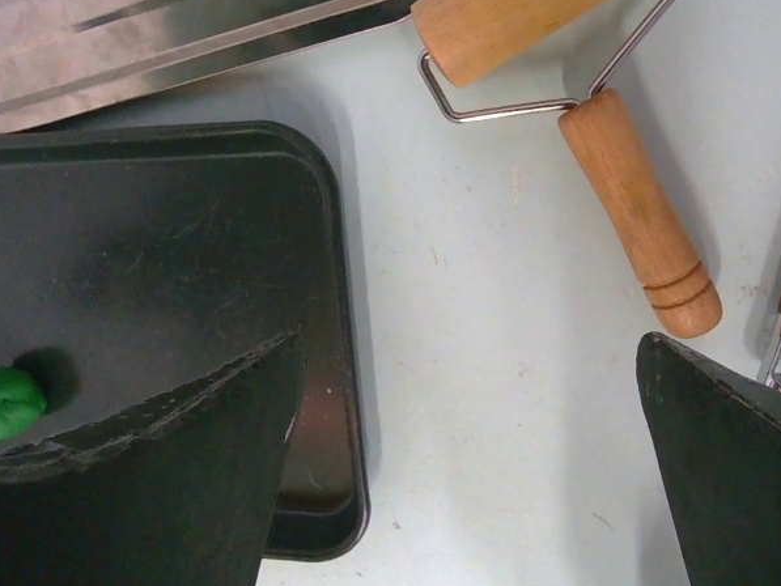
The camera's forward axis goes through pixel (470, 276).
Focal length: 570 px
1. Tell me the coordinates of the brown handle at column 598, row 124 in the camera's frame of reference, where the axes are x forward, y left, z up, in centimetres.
(23.3, -5.3, 6.3)
